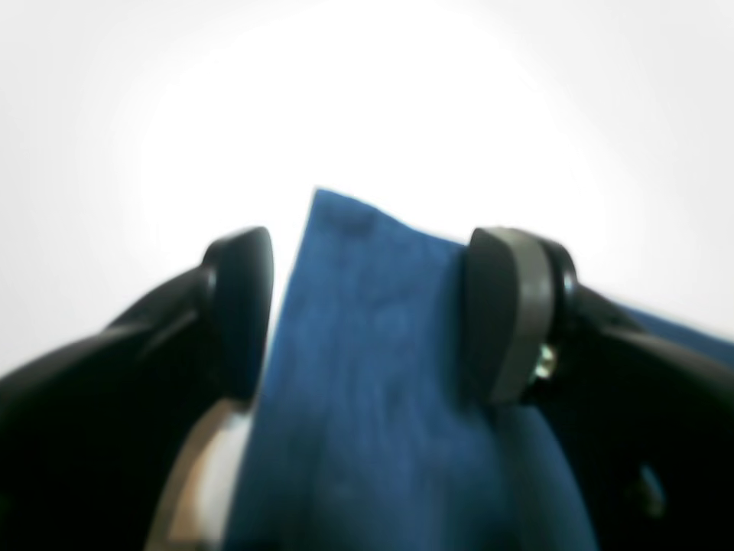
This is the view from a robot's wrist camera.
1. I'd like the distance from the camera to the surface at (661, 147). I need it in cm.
14.9 centimeters
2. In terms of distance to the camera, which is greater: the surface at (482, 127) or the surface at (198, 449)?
The surface at (482, 127)
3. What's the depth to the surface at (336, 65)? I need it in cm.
14.1 centimeters
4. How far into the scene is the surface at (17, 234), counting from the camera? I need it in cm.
11.8 centimeters
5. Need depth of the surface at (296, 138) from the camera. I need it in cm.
13.4 centimeters
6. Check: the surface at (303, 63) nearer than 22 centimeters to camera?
Yep
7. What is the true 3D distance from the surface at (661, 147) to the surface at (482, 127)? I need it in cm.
6.8 centimeters
